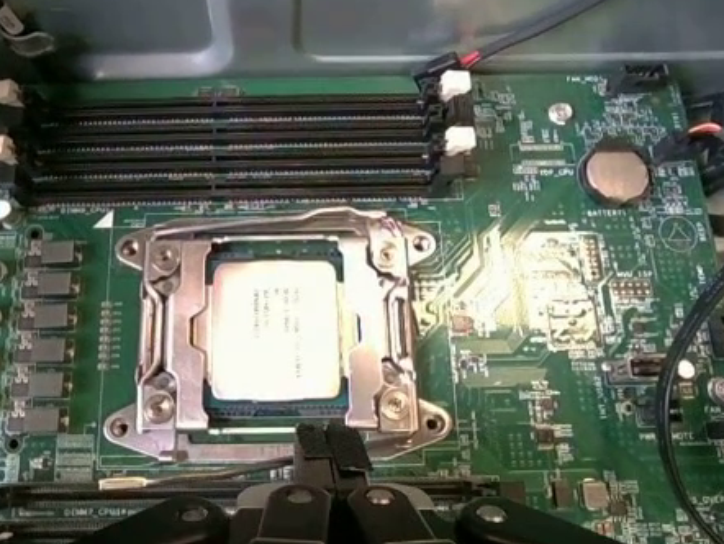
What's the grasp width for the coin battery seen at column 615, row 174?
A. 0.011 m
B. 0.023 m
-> B
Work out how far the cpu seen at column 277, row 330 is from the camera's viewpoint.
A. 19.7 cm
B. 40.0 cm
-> A
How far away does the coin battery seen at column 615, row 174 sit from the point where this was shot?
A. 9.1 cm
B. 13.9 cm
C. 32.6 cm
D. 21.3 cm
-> D
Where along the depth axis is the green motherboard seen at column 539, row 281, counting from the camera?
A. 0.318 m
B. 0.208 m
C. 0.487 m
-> B
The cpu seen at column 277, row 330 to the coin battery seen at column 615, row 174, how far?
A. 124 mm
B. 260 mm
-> A
